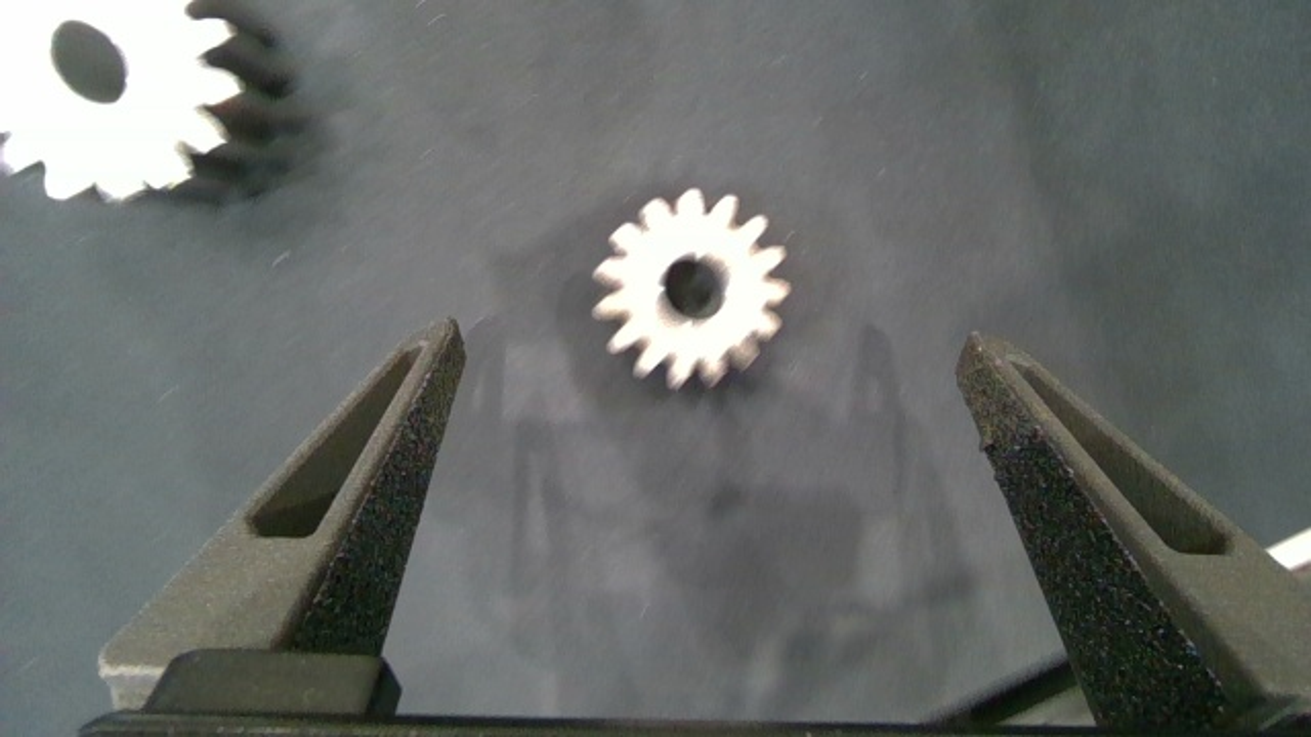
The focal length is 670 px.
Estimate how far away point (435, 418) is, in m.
0.110
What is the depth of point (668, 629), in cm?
18.5
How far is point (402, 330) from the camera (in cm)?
16.4
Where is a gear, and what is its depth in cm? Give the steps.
Pixel: (726, 320)
Edge pixels: (623, 226), (758, 349)
Apparent size = √((758 − 623)² + (349 − 226)²) = 183 px
Real size ≈ 4.1 cm
Distance = focal length × real size / apparent size = 670 × 4.1 / 183 = 15.0 cm
